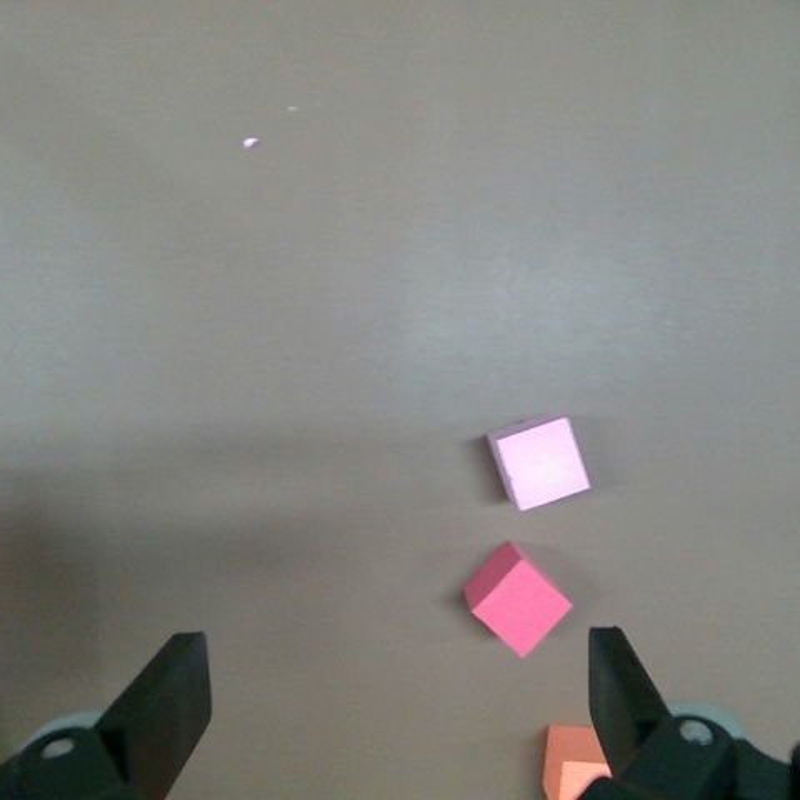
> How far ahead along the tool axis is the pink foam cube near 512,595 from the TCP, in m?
0.340
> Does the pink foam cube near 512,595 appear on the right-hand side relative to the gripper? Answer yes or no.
yes
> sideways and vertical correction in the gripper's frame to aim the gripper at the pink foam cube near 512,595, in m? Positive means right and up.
0.069, -0.136
